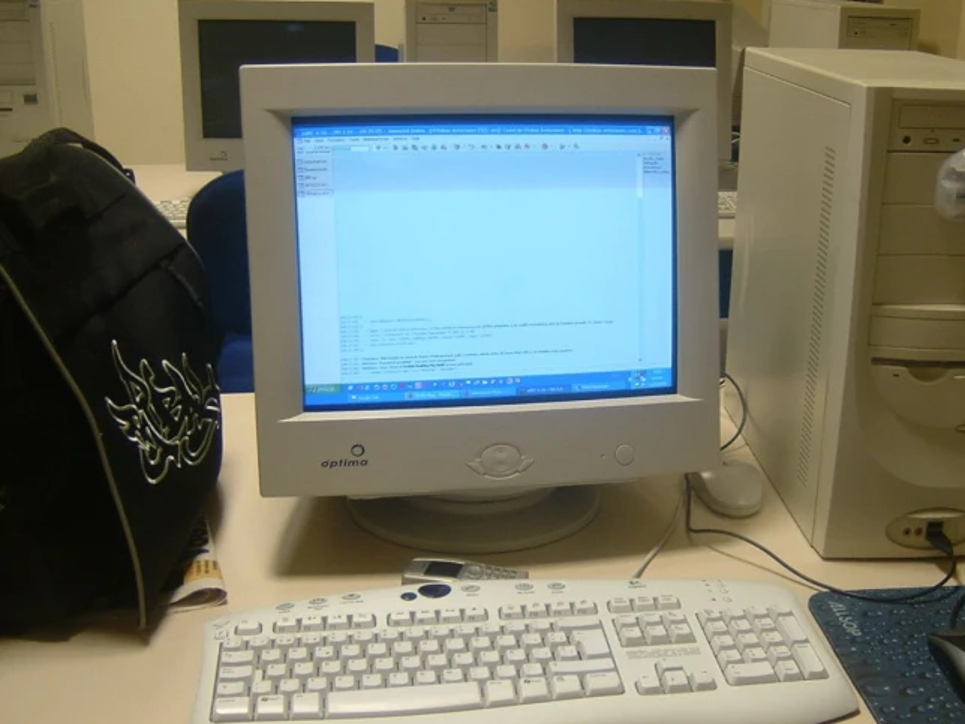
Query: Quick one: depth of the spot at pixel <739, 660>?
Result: 123.6 cm
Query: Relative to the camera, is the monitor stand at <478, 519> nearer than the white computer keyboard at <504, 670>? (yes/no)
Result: No
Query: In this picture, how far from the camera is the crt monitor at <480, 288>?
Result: 136.5 cm
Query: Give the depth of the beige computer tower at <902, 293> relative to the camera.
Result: 133.3 cm
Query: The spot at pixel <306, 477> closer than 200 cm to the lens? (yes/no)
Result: Yes
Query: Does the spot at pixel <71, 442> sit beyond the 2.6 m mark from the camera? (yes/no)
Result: No
